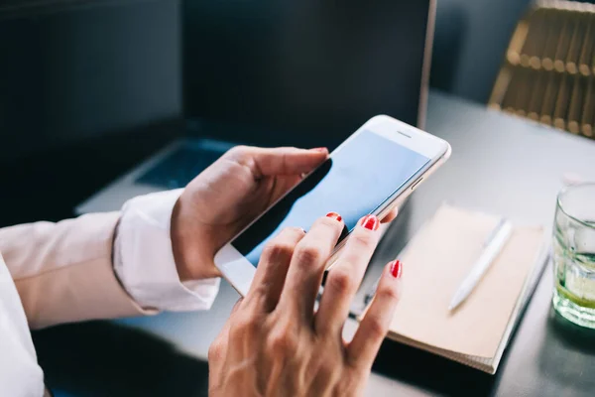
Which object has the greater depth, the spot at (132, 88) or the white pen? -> The spot at (132, 88) is more distant.
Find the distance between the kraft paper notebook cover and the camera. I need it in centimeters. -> I'd say 88.3 centimeters.
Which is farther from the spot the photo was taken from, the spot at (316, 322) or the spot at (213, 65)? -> The spot at (213, 65) sits farther back.
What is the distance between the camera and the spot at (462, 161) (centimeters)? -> 111.7 centimeters, roughly.
